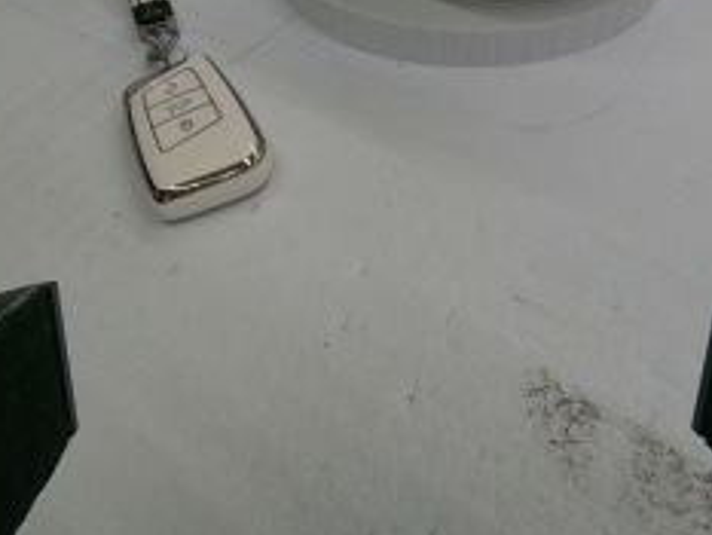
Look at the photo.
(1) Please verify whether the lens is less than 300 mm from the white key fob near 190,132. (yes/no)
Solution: yes
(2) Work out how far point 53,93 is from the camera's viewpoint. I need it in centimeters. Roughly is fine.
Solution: 25 cm.
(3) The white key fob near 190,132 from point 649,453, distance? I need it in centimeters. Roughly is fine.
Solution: Close to 16 cm.
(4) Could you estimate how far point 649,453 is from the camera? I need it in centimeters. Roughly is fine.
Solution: Approximately 16 cm.
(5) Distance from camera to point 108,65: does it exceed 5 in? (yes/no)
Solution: yes
